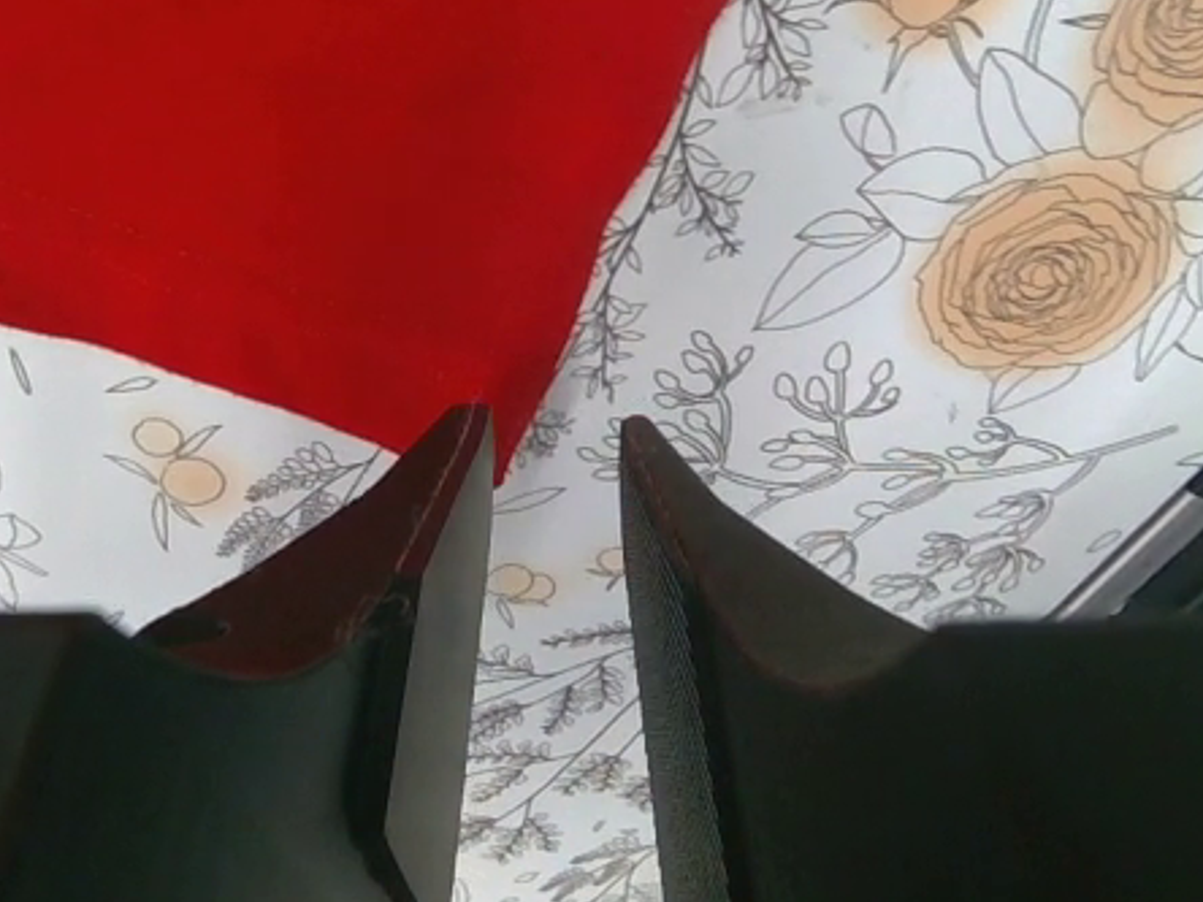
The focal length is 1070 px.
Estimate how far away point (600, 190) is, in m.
0.150
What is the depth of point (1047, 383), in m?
0.176
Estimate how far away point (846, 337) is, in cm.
16.8
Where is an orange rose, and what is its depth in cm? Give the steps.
Position in the image: (1047, 274)
Endpoints: (959, 358), (1137, 180)
Size in the image = √((1137 − 959)² + (358 − 180)²) = 252 px
Actual size ≈ 3.7 cm
Depth = focal length × actual size ÷ size in the image = 1070 × 3.7 ÷ 252 = 15.7 cm
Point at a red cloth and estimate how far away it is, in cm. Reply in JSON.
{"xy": [215, 6], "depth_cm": 13.2}
